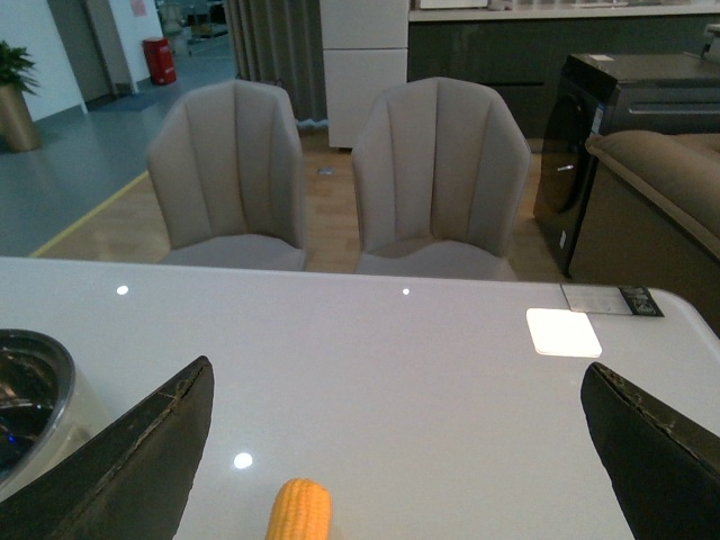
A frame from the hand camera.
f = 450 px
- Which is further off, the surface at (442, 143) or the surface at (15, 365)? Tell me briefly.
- That's the surface at (442, 143).
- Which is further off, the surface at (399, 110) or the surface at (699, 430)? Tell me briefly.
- That's the surface at (399, 110).
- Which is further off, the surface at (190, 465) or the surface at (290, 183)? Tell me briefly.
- That's the surface at (290, 183).
